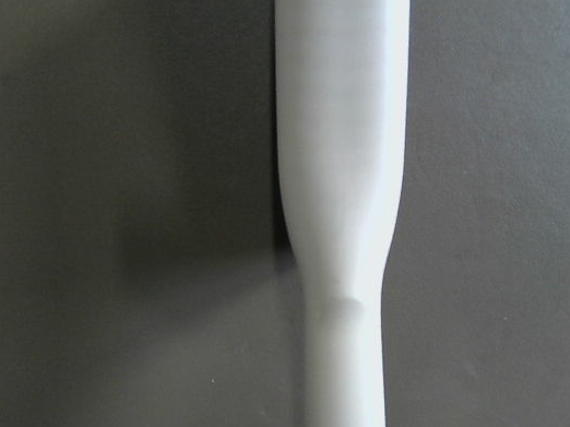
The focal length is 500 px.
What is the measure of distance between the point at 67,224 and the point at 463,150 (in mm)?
167

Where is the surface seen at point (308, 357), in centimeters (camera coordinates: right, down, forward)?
(0.7, 4.0, 13.9)

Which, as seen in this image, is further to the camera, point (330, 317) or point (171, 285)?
point (171, 285)

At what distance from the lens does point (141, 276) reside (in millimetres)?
214

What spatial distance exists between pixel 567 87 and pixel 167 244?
6.99 inches

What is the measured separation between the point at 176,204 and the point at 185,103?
1.64 inches

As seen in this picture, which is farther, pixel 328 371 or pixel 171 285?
pixel 171 285

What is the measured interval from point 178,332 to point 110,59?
11.6 centimetres

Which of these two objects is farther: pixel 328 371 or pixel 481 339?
pixel 481 339

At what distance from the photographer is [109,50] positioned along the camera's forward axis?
0.680ft

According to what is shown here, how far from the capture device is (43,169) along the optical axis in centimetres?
21.1

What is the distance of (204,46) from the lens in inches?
8.12

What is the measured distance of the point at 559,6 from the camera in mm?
202

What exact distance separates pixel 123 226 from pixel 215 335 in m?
0.060

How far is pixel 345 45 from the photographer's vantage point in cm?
14.3

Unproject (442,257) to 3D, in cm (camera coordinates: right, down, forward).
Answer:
(6.7, 1.8, 21.1)

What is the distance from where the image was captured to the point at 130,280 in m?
0.214

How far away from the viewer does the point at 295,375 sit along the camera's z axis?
0.708 ft

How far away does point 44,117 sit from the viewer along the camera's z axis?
21.0 cm

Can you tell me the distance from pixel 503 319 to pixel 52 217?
0.638ft

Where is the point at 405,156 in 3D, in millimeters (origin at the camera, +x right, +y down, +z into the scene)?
(50, -24, 208)
